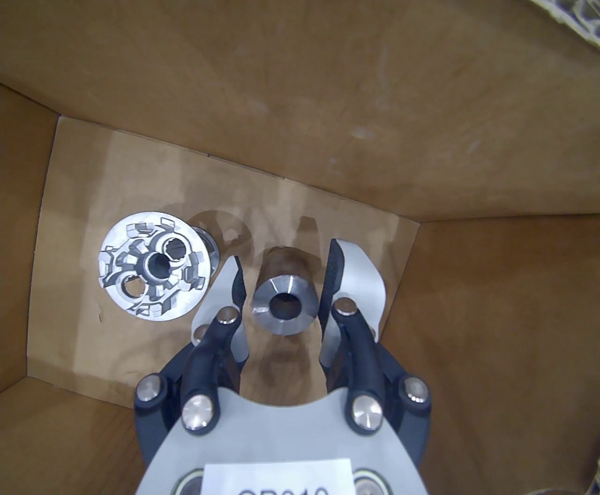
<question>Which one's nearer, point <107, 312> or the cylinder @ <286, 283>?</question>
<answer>The cylinder @ <286, 283> is closer.</answer>
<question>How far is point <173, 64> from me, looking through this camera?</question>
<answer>Depth: 6.4 cm.</answer>
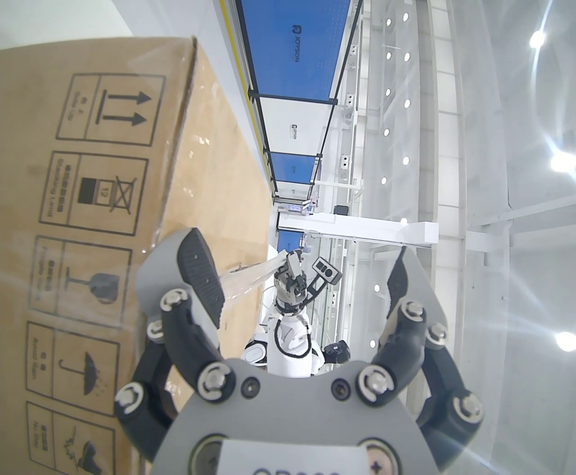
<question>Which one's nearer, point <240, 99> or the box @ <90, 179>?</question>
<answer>The box @ <90, 179> is closer.</answer>
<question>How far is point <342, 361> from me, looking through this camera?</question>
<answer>Depth: 197.3 cm.</answer>
